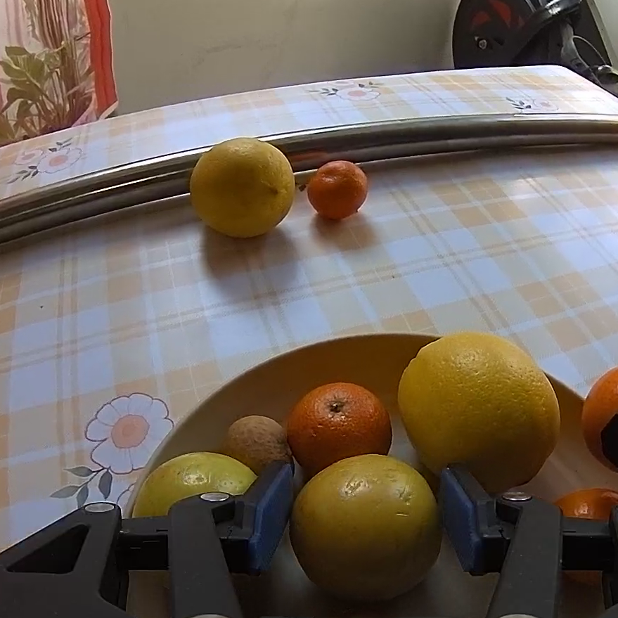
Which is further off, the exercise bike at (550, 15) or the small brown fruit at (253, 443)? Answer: the exercise bike
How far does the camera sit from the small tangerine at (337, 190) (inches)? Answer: approximately 11.5 in
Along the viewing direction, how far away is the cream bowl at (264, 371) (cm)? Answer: approximately 20.0 cm
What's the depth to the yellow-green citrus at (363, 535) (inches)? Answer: approximately 5.6 in
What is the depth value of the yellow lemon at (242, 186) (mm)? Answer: approximately 257 mm
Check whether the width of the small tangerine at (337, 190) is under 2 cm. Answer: no
